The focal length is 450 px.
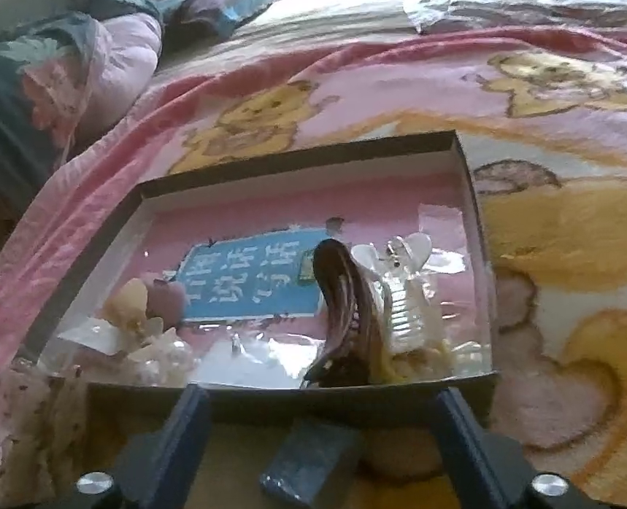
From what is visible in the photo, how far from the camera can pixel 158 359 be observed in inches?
9.35

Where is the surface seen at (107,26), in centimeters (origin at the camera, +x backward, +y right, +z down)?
(-87.0, -47.9, -54.0)

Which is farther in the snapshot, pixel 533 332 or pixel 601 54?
pixel 601 54

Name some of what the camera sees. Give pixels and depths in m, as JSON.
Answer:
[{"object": "brown hair clip", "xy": [352, 316], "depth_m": 0.221}, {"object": "small blue packet", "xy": [312, 465], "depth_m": 0.173}, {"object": "floral scrunchie", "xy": [34, 418], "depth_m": 0.216}, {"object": "shallow box", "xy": [297, 390], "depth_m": 0.186}]

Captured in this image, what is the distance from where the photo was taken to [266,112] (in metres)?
0.555

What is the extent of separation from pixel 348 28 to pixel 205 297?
772 millimetres

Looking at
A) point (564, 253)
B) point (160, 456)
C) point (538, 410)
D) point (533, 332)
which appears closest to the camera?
point (160, 456)

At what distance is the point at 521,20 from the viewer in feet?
2.032

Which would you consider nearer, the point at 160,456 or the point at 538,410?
the point at 160,456

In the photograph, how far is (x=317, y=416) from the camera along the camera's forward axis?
194mm

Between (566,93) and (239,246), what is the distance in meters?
0.382

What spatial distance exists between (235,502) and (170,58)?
1.219 m

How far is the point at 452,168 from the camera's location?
33.9 centimetres

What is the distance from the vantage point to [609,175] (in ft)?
0.969

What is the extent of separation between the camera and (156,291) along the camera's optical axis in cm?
27.7

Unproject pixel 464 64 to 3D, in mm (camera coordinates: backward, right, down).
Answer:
(-527, 195, -252)

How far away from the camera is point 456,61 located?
21.30 inches

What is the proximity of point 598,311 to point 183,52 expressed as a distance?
1254 millimetres
